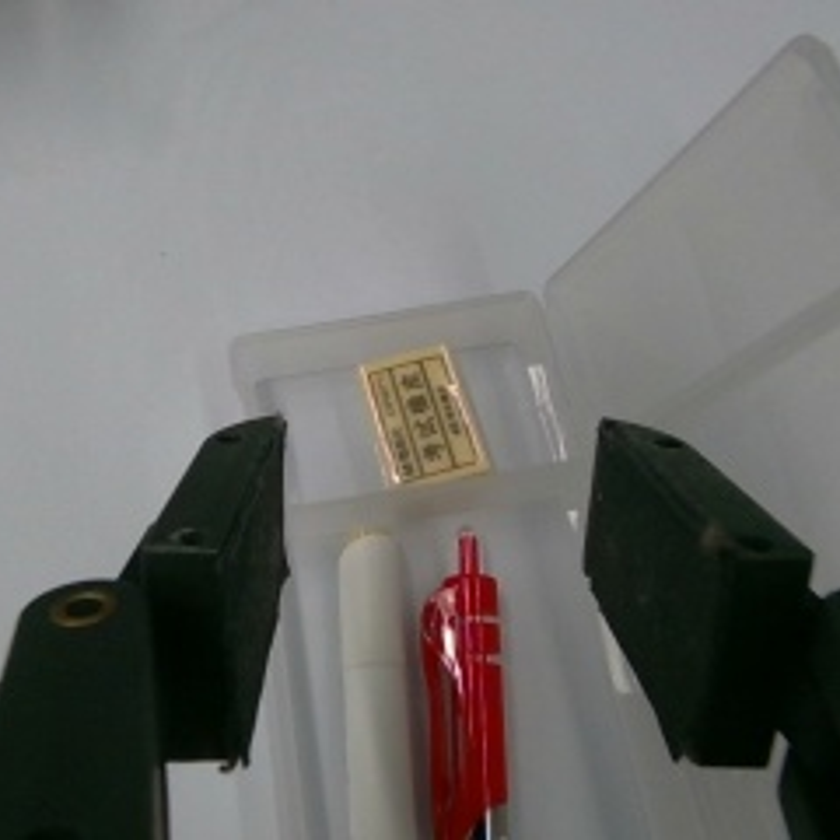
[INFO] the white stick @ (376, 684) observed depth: 15.3 cm
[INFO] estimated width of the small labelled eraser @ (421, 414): 2.1 cm
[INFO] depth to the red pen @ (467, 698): 14.8 cm
